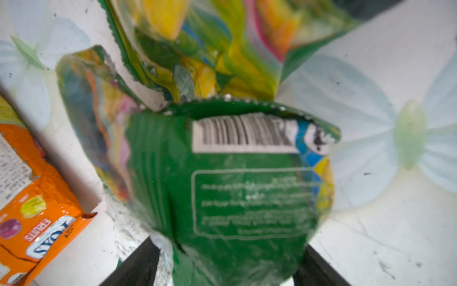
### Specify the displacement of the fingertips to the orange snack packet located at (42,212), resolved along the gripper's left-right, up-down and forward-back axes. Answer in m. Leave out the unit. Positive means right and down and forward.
(-0.127, -0.001, +0.023)

